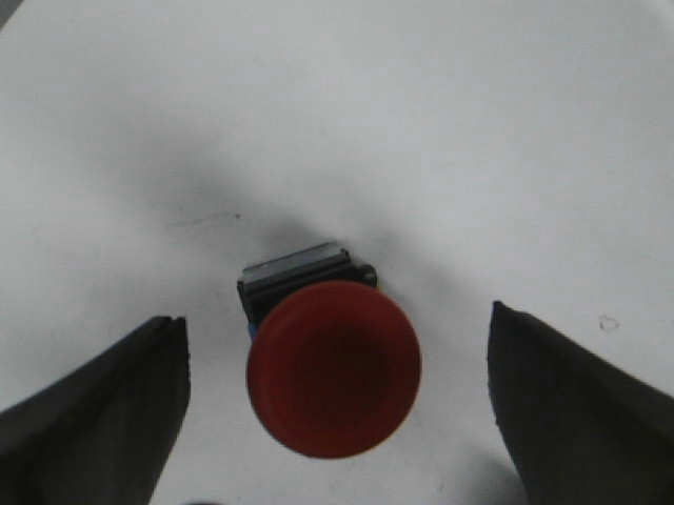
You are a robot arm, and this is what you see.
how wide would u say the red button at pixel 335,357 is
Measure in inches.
1.5
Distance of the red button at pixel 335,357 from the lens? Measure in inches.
4.4
